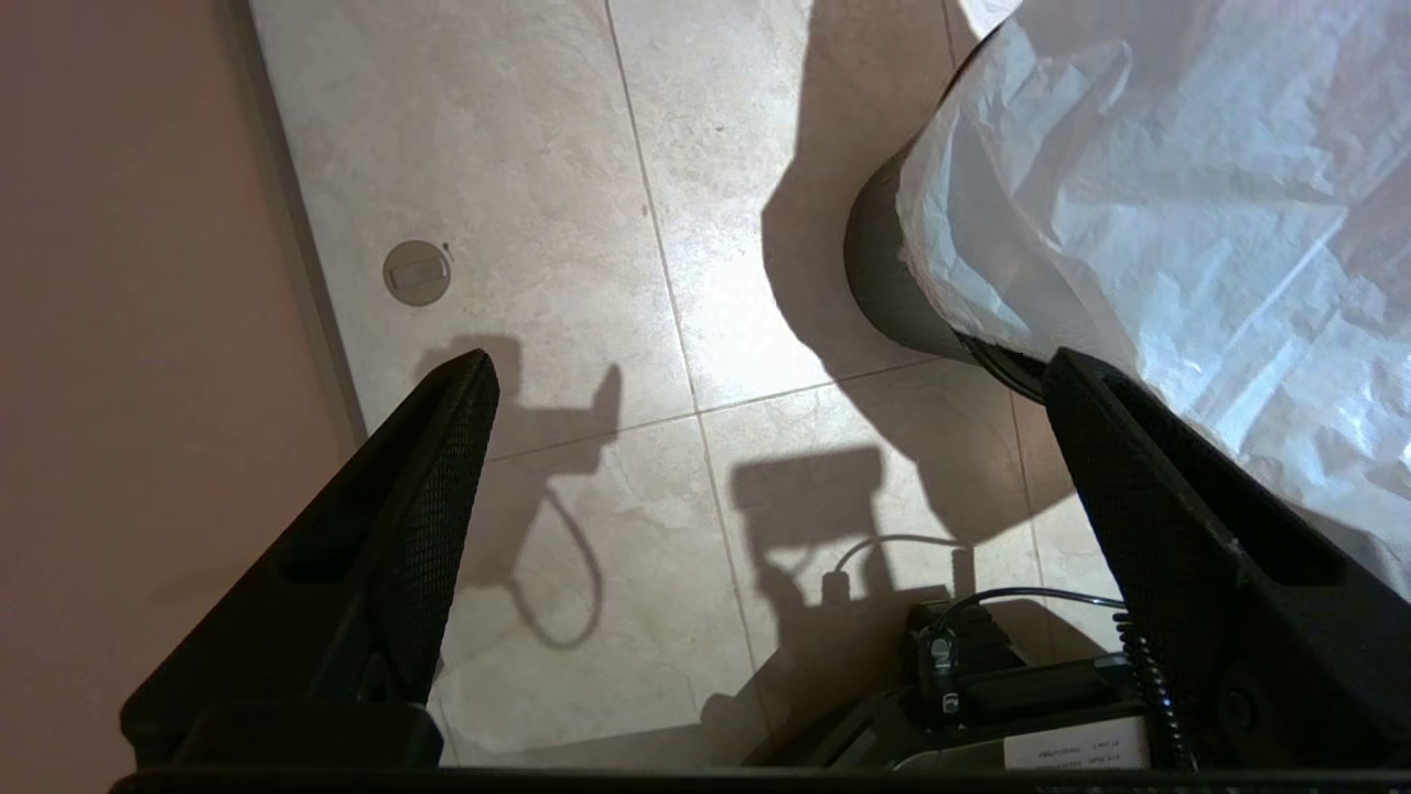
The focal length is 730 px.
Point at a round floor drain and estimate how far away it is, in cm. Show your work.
Pixel: (419, 266)
Edges: (416, 240), (416, 306)
Apparent size = 306 - 240 = 66 px
Physical size ≈ 5.8 cm
Distance from the camera = focal length * physical size / apparent size = 730 * 5.8 / 66 = 64.2 cm
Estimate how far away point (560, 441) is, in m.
0.684
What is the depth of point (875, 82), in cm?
68.3
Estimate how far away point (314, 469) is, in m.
0.572
